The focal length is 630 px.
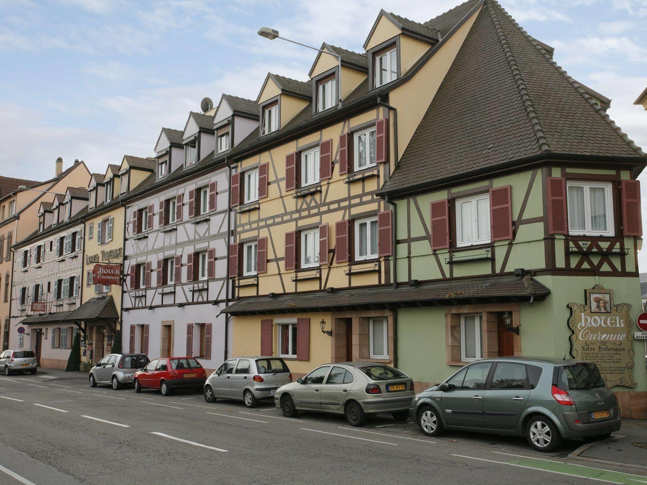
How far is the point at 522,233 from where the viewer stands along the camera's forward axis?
52.1 feet

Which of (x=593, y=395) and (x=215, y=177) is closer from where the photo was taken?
(x=593, y=395)

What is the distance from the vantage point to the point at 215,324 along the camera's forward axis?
27.1 m

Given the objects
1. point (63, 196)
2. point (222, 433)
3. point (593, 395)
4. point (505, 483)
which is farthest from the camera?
point (63, 196)

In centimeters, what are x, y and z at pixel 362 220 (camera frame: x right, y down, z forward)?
(128, -72, 2066)

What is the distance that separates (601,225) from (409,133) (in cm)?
661

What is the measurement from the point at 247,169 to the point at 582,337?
1572cm

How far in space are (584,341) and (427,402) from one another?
4.81 meters

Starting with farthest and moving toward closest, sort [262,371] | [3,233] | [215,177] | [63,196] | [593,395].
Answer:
[3,233] > [63,196] > [215,177] > [262,371] > [593,395]

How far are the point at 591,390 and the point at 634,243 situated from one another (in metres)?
6.31

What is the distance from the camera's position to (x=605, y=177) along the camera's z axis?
1599 centimetres

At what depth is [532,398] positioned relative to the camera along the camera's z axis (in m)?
10.9

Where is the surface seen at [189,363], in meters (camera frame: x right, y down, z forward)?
(-5.00, 4.54, 23.43)

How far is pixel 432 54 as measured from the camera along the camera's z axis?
67.4 ft

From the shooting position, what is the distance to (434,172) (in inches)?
714

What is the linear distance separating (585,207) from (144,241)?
951 inches

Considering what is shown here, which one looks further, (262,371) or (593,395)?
(262,371)

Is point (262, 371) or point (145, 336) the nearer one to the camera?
point (262, 371)

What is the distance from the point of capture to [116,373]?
26177 millimetres

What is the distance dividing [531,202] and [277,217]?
11.0m

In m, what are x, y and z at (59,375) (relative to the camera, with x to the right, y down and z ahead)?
(-15.24, 7.67, 36.05)

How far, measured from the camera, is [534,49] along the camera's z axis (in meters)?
20.3

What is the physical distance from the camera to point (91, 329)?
126 feet
